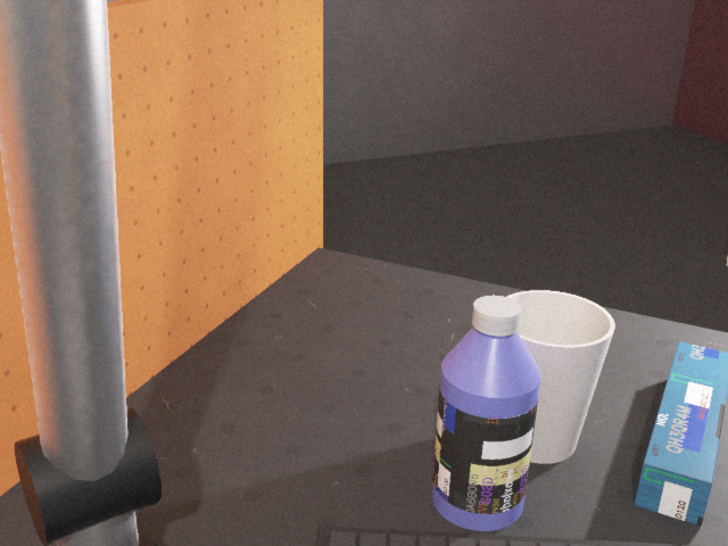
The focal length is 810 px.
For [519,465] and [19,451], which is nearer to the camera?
[19,451]

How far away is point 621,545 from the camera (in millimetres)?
524

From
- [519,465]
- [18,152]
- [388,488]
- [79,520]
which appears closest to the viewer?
[18,152]

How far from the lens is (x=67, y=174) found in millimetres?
309

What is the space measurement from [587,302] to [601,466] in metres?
0.12

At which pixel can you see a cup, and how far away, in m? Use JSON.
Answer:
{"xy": [562, 365], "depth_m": 0.567}

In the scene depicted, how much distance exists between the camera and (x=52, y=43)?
27.9 centimetres

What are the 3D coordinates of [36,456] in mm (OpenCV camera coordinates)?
(-163, 92, 403)

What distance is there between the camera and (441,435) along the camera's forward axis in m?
0.54

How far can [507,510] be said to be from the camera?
0.55 meters

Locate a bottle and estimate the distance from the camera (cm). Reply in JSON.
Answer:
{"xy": [486, 421], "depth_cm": 51.3}

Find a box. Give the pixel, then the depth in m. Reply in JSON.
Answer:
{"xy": [686, 435], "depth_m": 0.590}

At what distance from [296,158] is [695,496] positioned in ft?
1.70

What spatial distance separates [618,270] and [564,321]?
2.16m

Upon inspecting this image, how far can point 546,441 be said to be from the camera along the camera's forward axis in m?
0.60

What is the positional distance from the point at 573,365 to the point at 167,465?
30.5 cm

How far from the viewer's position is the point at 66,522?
1.325 ft

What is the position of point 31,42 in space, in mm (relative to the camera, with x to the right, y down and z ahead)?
(-114, -79, 277)

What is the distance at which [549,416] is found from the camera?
0.59 m
